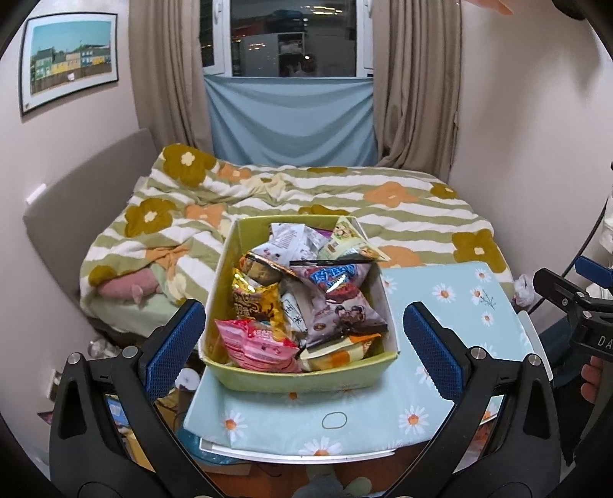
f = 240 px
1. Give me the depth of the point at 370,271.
The estimated depth of the point at 370,271 from the camera is 40.7 centimetres.
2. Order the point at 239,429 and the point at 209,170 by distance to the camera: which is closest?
The nearer to the camera, of the point at 239,429 and the point at 209,170, is the point at 239,429.
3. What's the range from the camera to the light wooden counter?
I don't see any light wooden counter in this image.
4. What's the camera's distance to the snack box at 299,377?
From the look of it, the snack box at 299,377 is 27.7 centimetres from the camera.
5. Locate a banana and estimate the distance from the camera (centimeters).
I can't see the banana here.
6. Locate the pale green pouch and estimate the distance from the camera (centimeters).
347,241, 40.5 centimetres
